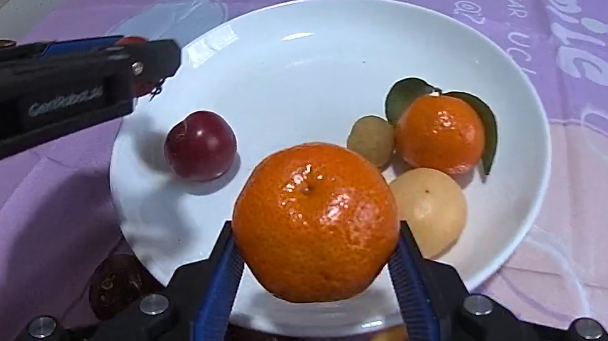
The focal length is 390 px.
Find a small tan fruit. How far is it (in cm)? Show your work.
Pixel: (371, 138)
Opposite edges: (353, 125), (393, 152)
Size in pixels = sqrt((393 - 353)**2 + (152 - 125)**2) = 48 px
Physical size ~ 2.7 cm
Depth = focal length * physical size / size in pixels = 390 * 2.7 / 48 = 21.9 cm
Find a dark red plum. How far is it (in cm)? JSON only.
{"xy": [200, 145], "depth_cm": 20.0}
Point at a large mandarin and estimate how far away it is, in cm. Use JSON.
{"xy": [316, 222], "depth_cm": 9.2}
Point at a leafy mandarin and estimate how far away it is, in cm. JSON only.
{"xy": [440, 135], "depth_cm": 18.0}
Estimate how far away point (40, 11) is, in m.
1.102
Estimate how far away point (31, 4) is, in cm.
105.8
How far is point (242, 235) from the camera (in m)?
0.099
